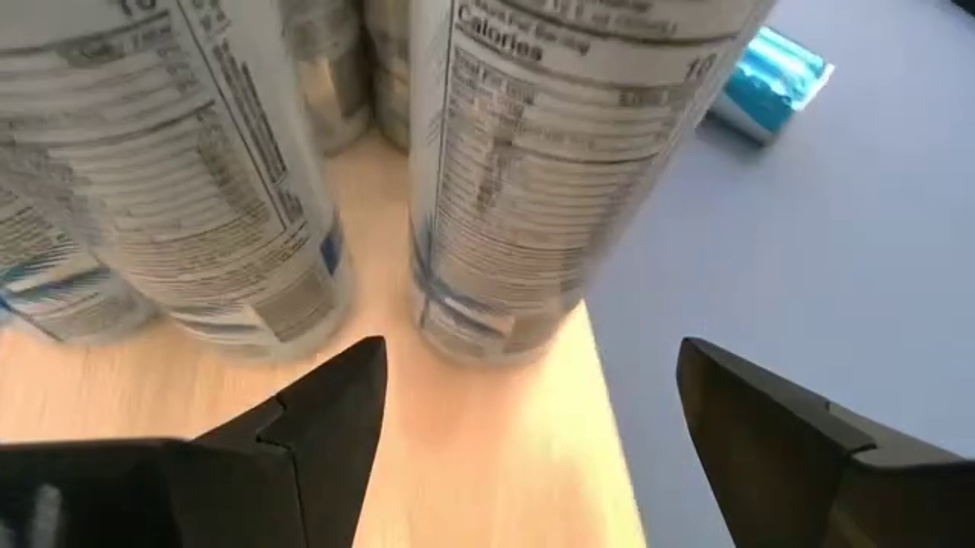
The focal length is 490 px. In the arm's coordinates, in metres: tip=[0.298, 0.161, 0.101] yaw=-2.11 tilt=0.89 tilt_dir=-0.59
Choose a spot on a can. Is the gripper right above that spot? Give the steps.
Can: at (564, 86)
Where the gripper would land: (517, 419)
Error right in the image: about -0.005 m (as if seen from straight overhead; perspective puts the point's pixel right of the landing spot)
Error up in the image: about 0.018 m
Image right, in the arm's axes = (cos(yaw), sin(yaw)) = (cos(-2.11), sin(-2.11)) = (-0.513, -0.858)
Image up, in the arm's axes = (-sin(yaw), cos(yaw)) = (0.858, -0.513)
Move = error right * image right + error up * image up = -0.005 * (-0.513, -0.858) + 0.018 * (0.858, -0.513) = (0.018, -0.005) m
Target = tip + move = (0.298, 0.161) + (0.018, -0.005) = (0.316, 0.156) m
Length of the move = sqrt(0.018^2 + (-0.005)^2) = 0.019 m
Lined up (within 0.02 m)? 0.019 < 0.02, so yes
